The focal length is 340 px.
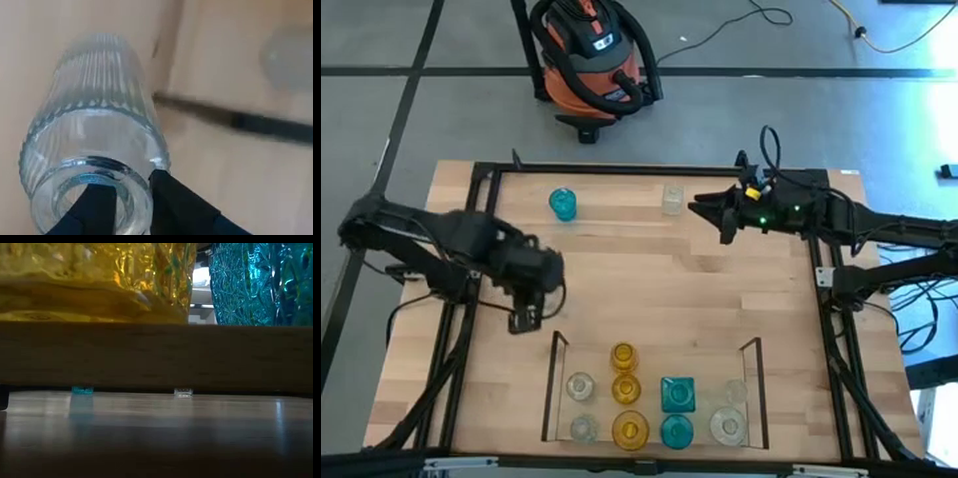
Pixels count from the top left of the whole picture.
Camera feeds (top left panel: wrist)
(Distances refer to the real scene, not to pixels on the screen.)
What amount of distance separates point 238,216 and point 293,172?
74mm

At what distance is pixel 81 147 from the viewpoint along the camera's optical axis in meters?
0.103

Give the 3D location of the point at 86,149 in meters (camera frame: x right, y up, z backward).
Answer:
(-0.021, -0.010, -0.102)

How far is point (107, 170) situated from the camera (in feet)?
0.319

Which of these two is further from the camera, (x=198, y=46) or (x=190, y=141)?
(x=190, y=141)

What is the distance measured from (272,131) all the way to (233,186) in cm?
20.8

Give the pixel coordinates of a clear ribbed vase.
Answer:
[94, 137]

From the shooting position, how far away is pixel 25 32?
0.303 m

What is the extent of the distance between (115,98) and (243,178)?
0.283 meters

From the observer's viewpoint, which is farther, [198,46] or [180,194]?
[198,46]

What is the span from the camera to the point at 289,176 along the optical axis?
0.387 meters

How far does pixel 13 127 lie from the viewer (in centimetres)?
31.0

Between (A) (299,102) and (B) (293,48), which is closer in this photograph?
(B) (293,48)

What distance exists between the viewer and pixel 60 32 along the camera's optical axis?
0.311m

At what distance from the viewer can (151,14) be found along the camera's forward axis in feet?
1.084

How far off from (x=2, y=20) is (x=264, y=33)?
23.2 cm

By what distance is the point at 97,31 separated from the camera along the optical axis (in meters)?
0.320

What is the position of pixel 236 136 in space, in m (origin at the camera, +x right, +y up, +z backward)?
(0.079, -0.020, -0.366)
